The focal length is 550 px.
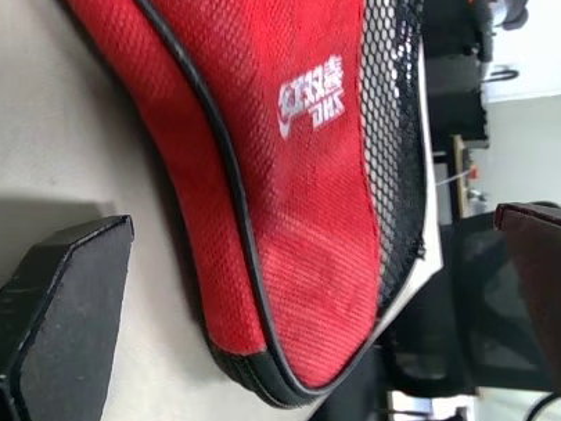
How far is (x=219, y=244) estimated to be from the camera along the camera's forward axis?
120mm

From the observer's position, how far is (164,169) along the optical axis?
0.122 m

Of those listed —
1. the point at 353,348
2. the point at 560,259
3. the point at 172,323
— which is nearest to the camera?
the point at 560,259

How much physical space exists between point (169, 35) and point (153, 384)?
0.247ft

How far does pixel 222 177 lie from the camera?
0.370 ft

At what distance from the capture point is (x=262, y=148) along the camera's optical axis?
116 mm

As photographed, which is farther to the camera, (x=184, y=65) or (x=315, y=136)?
(x=315, y=136)

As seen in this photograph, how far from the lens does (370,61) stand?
192 mm

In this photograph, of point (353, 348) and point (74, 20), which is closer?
point (74, 20)

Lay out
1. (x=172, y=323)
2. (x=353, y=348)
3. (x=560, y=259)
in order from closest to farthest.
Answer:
(x=560, y=259), (x=172, y=323), (x=353, y=348)

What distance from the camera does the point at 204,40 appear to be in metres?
0.097

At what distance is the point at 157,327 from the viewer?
4.85 inches

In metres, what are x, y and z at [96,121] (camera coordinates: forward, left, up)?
(0.103, 0.035, 0.017)

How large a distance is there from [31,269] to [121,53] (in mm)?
42

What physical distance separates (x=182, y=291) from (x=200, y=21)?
6.5cm

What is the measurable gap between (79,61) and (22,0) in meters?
0.015

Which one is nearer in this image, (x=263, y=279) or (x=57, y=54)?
(x=57, y=54)

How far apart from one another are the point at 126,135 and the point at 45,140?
1.9 centimetres

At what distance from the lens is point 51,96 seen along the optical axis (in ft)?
0.309

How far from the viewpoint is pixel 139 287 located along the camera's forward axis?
0.384ft

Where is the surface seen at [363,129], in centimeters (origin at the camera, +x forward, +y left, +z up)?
(19.2, -2.9, 2.9)

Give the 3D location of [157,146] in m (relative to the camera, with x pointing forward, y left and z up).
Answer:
(0.119, 0.027, 0.014)

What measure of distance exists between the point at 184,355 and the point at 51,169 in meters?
0.059
